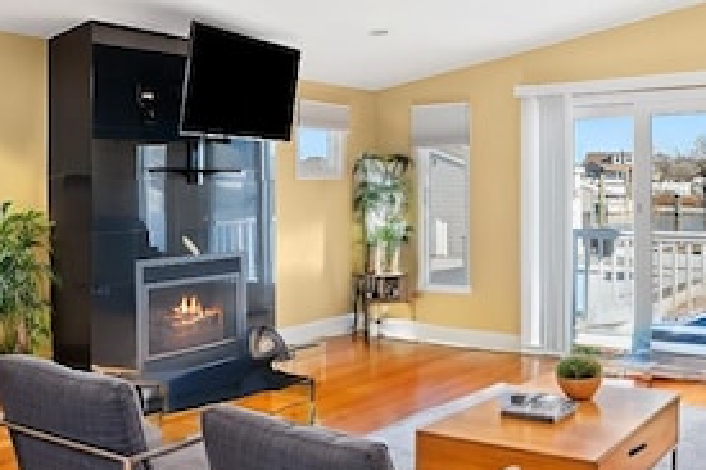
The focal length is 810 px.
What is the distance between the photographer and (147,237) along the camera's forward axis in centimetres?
552

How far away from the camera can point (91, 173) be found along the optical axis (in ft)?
17.3

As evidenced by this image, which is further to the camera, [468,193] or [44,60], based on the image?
[468,193]

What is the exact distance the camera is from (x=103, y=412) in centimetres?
233

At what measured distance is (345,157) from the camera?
25.7ft

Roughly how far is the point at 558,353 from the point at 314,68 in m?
3.25

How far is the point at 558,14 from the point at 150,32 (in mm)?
3031

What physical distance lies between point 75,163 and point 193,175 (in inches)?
31.7

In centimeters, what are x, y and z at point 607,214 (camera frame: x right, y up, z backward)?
(218, 18, -688)

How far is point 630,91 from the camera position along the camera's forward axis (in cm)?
656

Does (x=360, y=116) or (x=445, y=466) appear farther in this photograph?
(x=360, y=116)

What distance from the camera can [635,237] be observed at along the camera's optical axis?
6.67 meters

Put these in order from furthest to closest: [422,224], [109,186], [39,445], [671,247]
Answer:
[422,224]
[671,247]
[109,186]
[39,445]

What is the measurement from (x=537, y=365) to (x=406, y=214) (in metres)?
2.00

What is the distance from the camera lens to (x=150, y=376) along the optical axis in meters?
5.42

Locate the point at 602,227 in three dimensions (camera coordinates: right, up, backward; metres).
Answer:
(2.14, 0.07, -6.92)

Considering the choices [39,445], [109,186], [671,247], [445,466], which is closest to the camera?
[39,445]

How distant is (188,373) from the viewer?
5.68 metres

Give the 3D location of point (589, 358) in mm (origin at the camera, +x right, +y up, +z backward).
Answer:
(1129, -588, -3842)

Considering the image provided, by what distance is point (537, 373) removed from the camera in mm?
6326

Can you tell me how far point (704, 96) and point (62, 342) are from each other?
511cm

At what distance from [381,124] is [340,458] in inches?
254

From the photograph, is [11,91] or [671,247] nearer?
[11,91]
